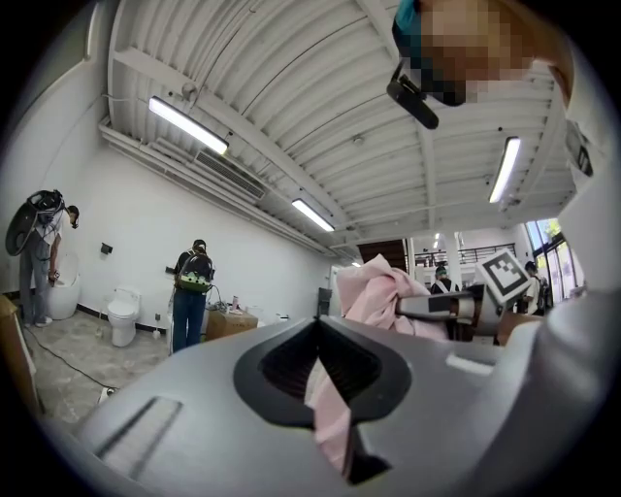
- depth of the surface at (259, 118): 131.2 cm
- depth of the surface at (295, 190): 253.8 cm
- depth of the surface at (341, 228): 362.2 cm
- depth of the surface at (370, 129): 132.0 cm
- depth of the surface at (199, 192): 212.1 cm
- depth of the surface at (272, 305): 319.4 cm
